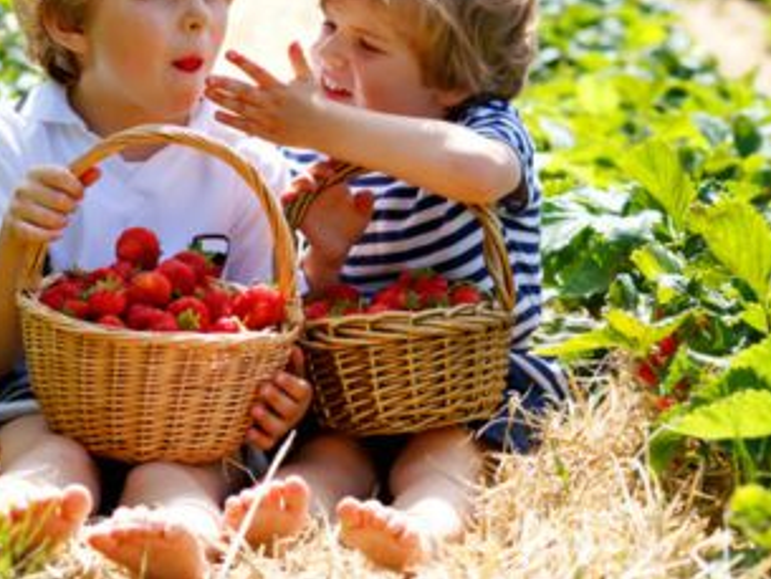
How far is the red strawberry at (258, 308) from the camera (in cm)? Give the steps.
Endpoints: (231, 307), (286, 307)
Physical span ≈ 10.1 cm
Span in the image = 286 − 231 = 55 px
Focal length ≈ 1770 px
Distance from the camera = focal length × physical span / span in the image = 1770 × 10.1 / 55 = 325.0 cm
